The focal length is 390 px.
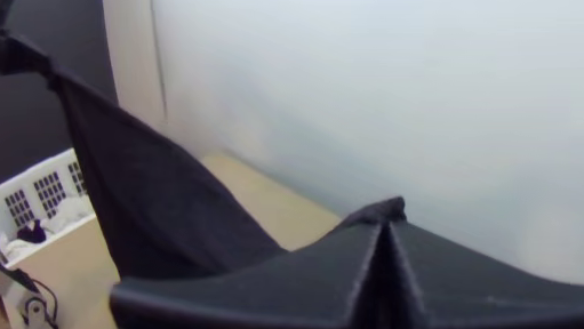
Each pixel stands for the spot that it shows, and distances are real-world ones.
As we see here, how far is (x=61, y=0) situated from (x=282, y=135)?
1.260m

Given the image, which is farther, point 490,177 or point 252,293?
point 490,177

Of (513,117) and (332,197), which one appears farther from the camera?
(332,197)

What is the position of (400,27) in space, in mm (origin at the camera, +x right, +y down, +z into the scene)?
(181, -235, 627)

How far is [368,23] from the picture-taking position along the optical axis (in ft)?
2.194

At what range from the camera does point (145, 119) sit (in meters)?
1.589

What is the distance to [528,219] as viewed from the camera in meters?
0.608

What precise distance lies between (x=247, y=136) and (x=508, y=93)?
0.713 metres

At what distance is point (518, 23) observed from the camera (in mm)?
481

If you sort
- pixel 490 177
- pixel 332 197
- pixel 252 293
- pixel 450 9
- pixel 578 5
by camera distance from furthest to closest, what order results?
1. pixel 332 197
2. pixel 490 177
3. pixel 450 9
4. pixel 578 5
5. pixel 252 293

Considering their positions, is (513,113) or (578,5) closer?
(578,5)

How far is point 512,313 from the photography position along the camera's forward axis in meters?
0.036

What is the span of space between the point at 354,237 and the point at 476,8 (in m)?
0.568

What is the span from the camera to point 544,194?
567 millimetres

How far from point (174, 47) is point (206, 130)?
0.939 feet

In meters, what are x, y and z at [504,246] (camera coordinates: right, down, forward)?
(0.400, 0.168, 0.668)

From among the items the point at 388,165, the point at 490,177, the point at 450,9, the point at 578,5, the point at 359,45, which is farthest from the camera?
the point at 388,165

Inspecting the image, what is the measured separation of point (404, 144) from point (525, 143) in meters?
0.238

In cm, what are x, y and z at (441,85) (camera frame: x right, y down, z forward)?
(25.1, -13.4, 62.0)

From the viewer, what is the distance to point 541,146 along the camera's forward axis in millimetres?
537

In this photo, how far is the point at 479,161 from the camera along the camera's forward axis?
631mm

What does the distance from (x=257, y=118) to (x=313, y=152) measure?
192 mm

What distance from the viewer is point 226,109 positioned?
1.101 metres
